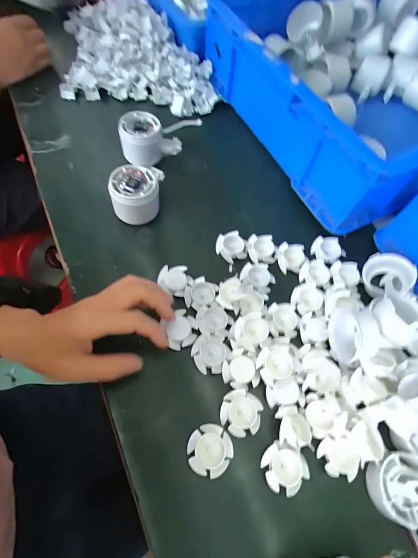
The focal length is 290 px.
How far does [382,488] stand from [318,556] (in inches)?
3.12

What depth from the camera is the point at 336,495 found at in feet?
0.891

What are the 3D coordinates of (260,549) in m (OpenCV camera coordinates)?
(0.044, 0.228, 0.247)

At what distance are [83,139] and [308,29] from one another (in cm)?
46.5

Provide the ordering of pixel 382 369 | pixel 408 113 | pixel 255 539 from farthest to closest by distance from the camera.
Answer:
1. pixel 408 113
2. pixel 382 369
3. pixel 255 539

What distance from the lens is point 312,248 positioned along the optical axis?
0.389 meters

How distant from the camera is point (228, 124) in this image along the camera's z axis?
0.457 meters

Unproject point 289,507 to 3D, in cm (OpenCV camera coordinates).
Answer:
(7.2, 20.6, 26.4)

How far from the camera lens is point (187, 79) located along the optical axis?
49.0 centimetres

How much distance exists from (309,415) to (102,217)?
342mm

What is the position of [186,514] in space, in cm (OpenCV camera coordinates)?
(-2.0, 20.9, 26.0)

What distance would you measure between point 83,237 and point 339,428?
0.362 meters

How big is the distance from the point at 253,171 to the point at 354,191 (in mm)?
149

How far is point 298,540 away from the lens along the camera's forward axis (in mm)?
252

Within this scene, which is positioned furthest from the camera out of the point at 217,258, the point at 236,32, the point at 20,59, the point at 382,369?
the point at 20,59

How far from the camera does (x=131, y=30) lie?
1.600 feet

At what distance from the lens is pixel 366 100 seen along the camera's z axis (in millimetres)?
538

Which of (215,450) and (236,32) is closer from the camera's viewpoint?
(215,450)

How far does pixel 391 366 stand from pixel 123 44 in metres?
0.619

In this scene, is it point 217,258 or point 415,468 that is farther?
point 217,258

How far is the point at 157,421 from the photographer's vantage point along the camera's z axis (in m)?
0.291

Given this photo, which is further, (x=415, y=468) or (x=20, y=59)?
(x=20, y=59)

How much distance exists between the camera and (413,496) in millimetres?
250
